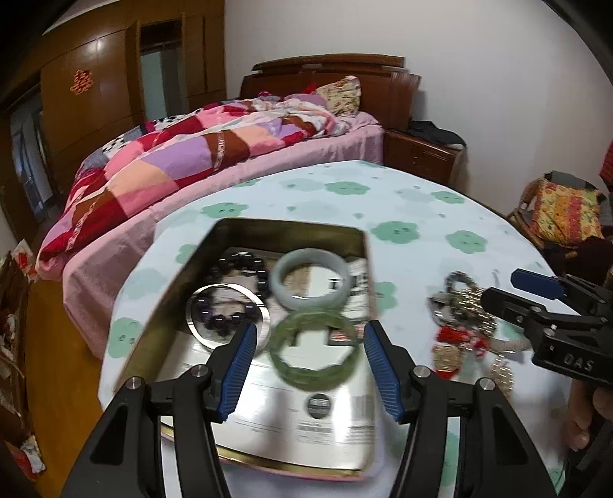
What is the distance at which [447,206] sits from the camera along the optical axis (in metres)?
0.327

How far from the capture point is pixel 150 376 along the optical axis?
126mm

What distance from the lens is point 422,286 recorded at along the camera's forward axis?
8.65 inches

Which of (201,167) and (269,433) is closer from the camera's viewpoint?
(269,433)

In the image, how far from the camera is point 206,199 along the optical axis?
33.2 centimetres

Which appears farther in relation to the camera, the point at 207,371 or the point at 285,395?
the point at 285,395

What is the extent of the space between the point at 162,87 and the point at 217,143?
3368 millimetres

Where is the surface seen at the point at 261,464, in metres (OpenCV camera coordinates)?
(-0.029, 0.122, 0.102)

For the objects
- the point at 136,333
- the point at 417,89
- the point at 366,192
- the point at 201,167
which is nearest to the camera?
the point at 136,333

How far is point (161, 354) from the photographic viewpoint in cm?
14.3

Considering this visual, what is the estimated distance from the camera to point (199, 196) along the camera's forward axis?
723 millimetres

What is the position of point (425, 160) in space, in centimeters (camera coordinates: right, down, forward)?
(76.0, -68.1, 130.6)

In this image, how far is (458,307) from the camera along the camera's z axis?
7.44 inches

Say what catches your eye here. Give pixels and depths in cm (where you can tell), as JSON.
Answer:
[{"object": "pale jade bangle", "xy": [310, 280]}, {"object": "open metal tin", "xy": [354, 245], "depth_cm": 22.7}, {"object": "patchwork quilt", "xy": [199, 161], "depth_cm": 73.1}, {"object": "dark green bangle", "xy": [314, 345]}, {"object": "silver bangle", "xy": [226, 321]}, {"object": "wooden nightstand", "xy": [422, 157], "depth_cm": 131.2}]

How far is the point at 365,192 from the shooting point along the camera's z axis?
349mm

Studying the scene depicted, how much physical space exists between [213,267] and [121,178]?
72.8 cm

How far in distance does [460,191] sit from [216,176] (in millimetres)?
1763

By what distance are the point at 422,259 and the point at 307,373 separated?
18.7 centimetres
